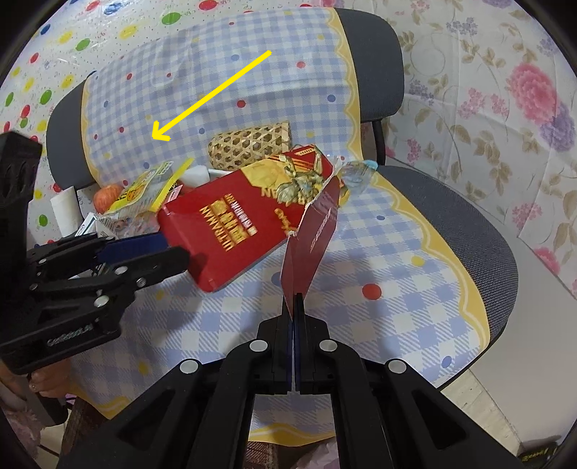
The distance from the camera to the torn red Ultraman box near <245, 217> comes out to 7.4 inches.
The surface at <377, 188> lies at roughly 11.4 inches from the camera.
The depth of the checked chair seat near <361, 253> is 7.7 inches.
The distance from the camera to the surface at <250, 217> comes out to 7.5 inches.
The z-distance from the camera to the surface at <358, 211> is 9.8 inches.
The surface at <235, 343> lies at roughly 5.5 inches from the camera.
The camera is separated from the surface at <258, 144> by 12.5 inches.
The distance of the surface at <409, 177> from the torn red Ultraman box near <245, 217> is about 10.8 inches.
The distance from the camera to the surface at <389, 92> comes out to 12.4 inches.
